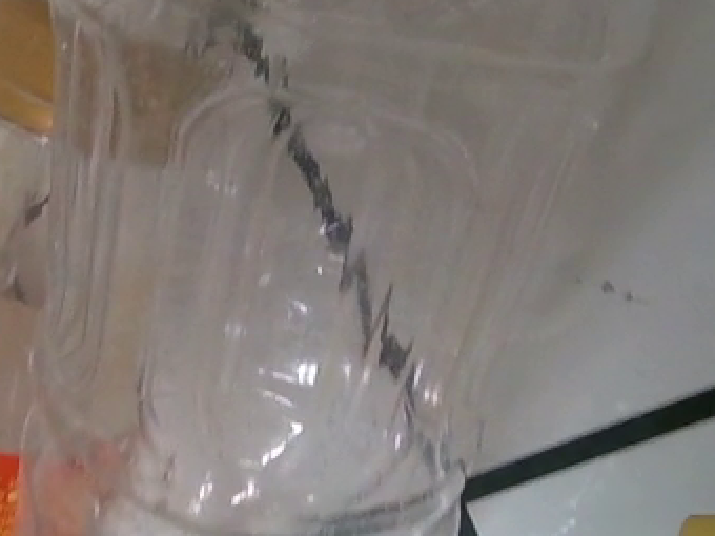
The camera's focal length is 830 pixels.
**How far into the scene is the spot at (13, 534), counting from the camera? Give it in mm.**
148

**Where along the depth axis is the spot at (398, 455), counting from the camera? Give it in mm.**
141

**How much distance separates the camera from the spot at (470, 5)? Give it in mm.**
129

**Find the distance between the spot at (617, 379) and the camera. Give it in mm.**
121

**What is the distance between the camera and the spot at (591, 242)? Give it in mm.**
122

